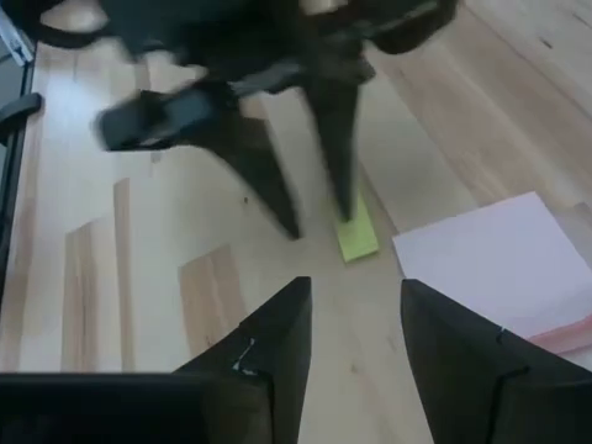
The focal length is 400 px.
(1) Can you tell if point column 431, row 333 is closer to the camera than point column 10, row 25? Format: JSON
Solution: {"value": true}
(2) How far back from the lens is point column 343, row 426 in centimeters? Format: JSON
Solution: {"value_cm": 17.9}
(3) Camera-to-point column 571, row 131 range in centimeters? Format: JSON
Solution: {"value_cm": 20.7}
